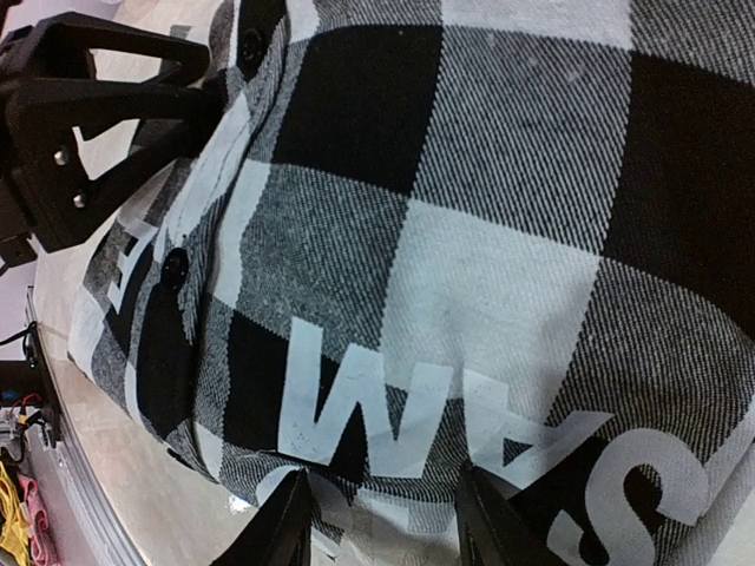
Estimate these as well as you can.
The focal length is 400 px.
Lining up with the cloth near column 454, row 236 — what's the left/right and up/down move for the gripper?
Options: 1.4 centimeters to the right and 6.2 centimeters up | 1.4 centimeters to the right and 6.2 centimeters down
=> 1.4 centimeters to the right and 6.2 centimeters up
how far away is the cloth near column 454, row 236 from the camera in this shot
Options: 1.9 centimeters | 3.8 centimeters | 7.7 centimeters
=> 7.7 centimeters
